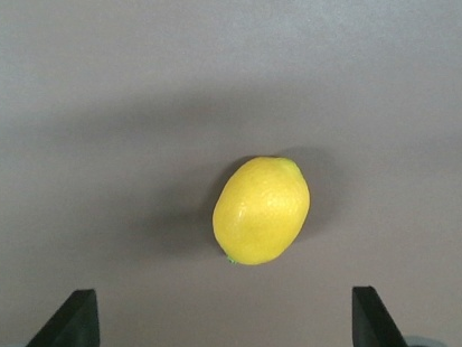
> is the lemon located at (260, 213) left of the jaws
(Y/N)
N.
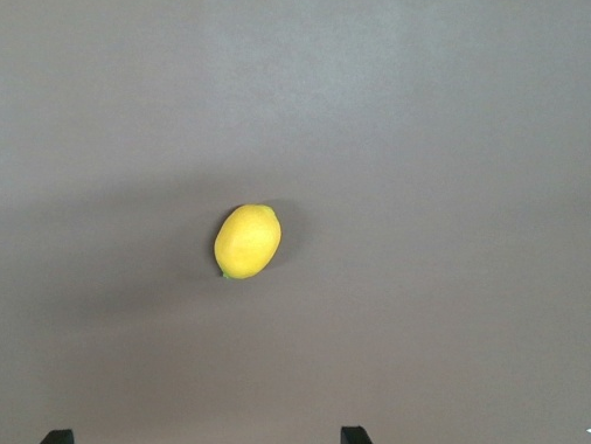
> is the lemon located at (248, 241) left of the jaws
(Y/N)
N.
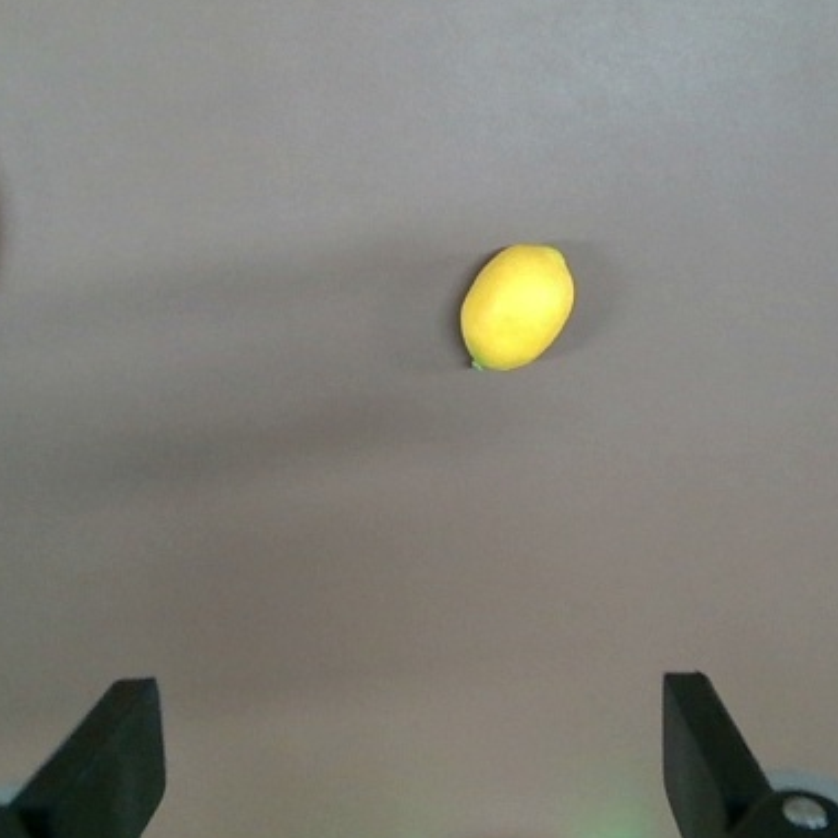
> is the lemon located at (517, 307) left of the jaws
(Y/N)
N.
